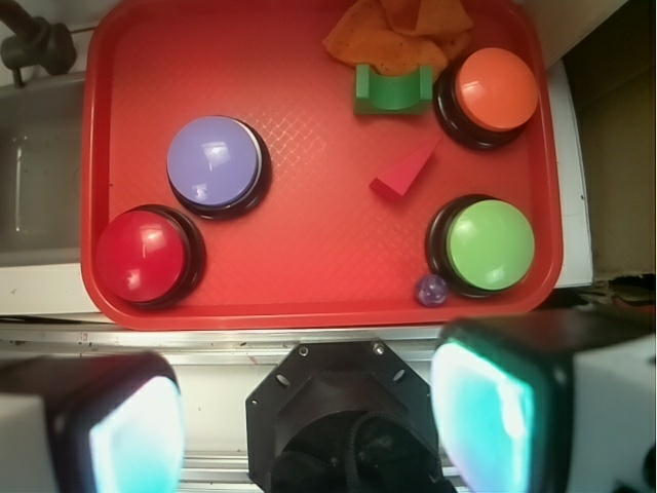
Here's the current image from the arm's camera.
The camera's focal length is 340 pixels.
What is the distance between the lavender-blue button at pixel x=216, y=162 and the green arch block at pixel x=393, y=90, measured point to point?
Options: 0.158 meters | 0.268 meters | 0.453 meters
0.158 meters
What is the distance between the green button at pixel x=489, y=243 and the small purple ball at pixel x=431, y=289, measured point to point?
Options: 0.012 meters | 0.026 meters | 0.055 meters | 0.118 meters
0.055 meters
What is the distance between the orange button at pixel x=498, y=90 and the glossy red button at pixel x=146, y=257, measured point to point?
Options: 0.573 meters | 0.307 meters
0.307 meters
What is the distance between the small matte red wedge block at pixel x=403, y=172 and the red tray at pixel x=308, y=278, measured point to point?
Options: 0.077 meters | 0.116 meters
0.116 meters
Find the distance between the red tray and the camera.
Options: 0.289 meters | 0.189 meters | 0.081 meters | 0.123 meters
0.289 meters
